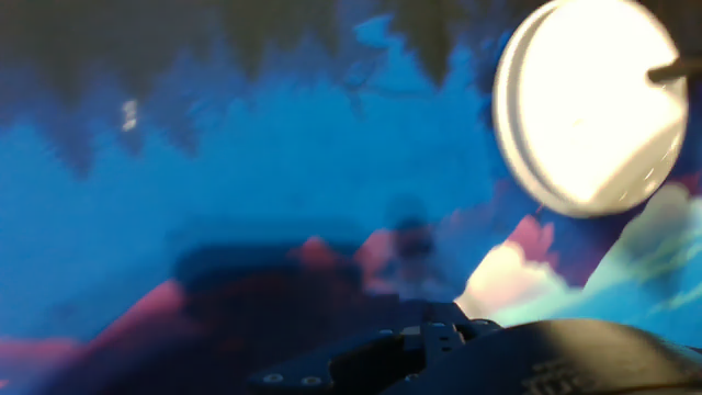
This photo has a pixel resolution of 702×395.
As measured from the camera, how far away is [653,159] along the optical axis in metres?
0.325

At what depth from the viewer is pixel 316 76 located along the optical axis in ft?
0.866

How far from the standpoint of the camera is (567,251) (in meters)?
0.334

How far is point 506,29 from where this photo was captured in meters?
0.308

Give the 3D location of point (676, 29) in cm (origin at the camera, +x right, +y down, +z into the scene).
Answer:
(23.4, -12.5, 36.4)

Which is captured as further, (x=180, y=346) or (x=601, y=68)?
(x=601, y=68)

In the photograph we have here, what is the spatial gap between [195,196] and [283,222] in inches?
1.81

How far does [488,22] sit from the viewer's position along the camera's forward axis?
0.303 m

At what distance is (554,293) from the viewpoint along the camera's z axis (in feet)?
1.088

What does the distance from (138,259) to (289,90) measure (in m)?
0.112

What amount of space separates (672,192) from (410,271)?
22.2cm

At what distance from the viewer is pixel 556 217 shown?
329 millimetres

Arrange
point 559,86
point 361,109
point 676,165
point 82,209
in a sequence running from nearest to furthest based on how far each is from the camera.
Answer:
1. point 82,209
2. point 361,109
3. point 559,86
4. point 676,165

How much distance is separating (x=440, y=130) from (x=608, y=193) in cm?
11.7

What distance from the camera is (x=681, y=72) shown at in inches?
11.73

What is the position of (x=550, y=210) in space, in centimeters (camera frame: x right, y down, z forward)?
(12.6, 0.7, 32.7)

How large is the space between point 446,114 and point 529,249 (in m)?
0.105

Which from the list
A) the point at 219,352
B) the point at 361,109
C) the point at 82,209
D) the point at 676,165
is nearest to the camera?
the point at 82,209

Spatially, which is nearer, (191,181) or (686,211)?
(191,181)

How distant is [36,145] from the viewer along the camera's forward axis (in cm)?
21.9

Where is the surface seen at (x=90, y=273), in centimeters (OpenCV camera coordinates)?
(-12.3, 3.4, 23.0)

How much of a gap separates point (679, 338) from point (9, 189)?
442 mm
